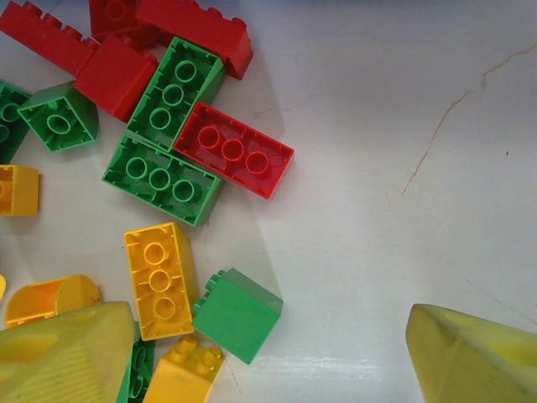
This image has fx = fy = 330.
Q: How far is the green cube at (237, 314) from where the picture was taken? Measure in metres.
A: 0.175 metres
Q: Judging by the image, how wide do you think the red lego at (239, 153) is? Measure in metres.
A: 0.032 metres
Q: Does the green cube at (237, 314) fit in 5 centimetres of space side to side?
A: yes
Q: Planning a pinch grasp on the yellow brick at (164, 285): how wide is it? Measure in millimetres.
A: 36 millimetres
